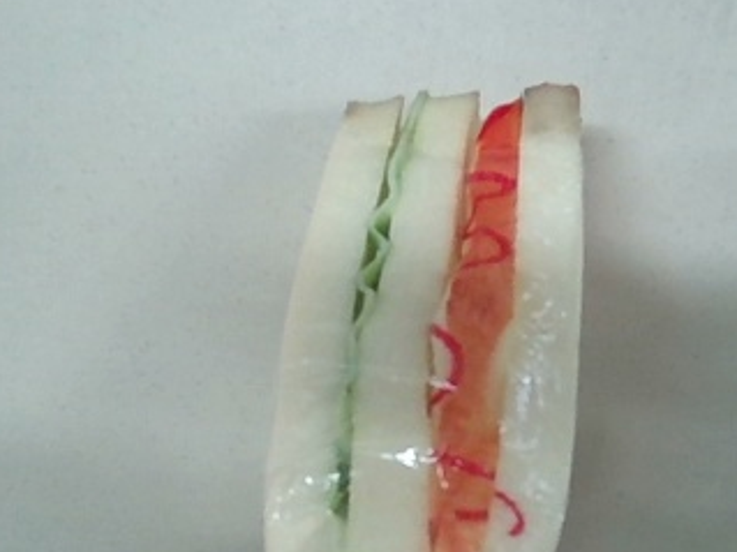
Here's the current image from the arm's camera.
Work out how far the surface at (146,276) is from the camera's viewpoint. 229 mm
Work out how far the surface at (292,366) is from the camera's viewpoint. 145 mm
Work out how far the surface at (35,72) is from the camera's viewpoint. 225 mm
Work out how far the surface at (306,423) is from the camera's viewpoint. 140 mm
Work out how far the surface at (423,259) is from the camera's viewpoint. 157 mm
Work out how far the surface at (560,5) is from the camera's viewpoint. 202 mm
